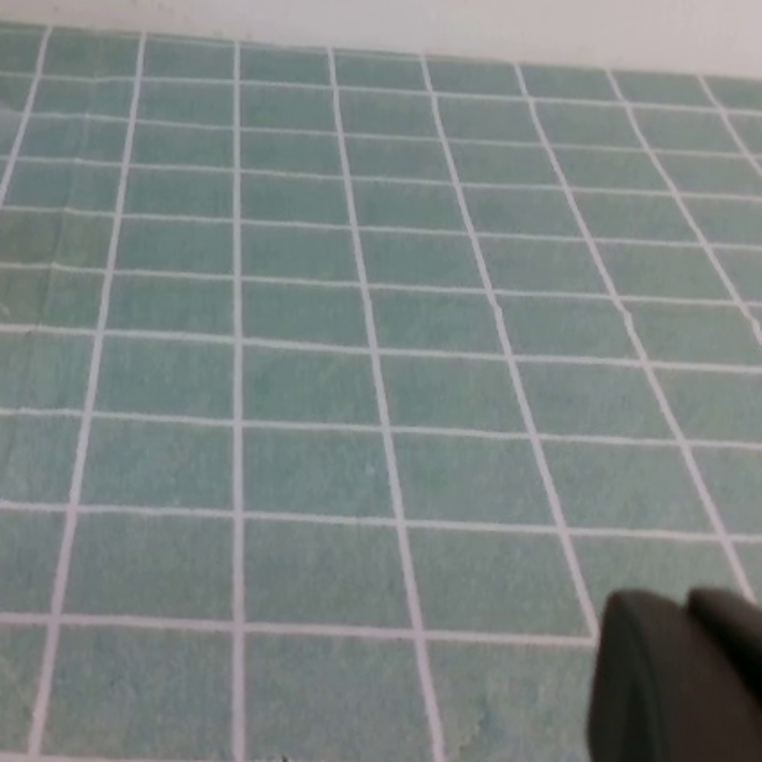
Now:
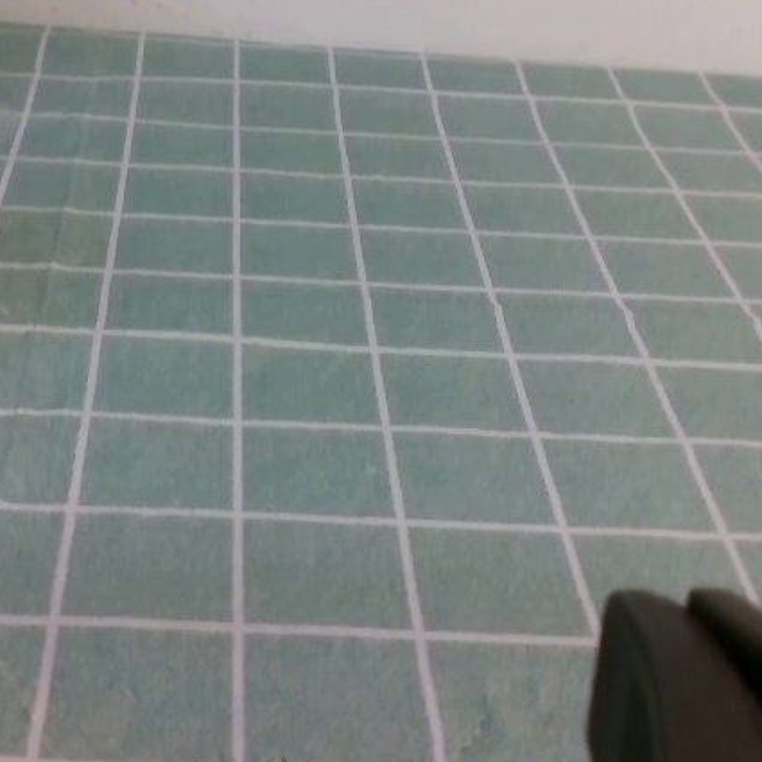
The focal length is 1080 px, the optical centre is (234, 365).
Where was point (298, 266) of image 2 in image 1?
[298, 267]
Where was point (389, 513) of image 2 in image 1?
[389, 514]
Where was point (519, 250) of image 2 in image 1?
[518, 251]
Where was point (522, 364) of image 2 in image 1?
[521, 366]
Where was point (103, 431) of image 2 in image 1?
[104, 431]
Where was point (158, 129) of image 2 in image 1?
[159, 130]
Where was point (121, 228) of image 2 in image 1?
[121, 229]
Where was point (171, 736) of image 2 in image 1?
[171, 734]
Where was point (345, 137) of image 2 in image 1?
[344, 138]
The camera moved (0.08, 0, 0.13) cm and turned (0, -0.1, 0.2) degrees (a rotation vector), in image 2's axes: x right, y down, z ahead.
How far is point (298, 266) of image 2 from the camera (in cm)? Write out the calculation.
Match in image 1: (298, 267)
Lens distortion: small
With the camera's turn undone = (298, 267) rotated by (0, 0.1, -0.2) degrees = (300, 267)
Shift in x = 300 - 298 = 2 px, too small to triangulate
Depth by eye ≈ 39.7 cm
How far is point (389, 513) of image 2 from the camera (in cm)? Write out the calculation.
Match in image 1: (389, 514)
Lens distortion: small
With the camera's turn undone = (389, 514) rotated by (0, 0.1, -0.2) degrees = (391, 513)
Shift in x = 391 - 389 = 2 px, too small to triangulate
Depth by eye ≈ 31.0 cm
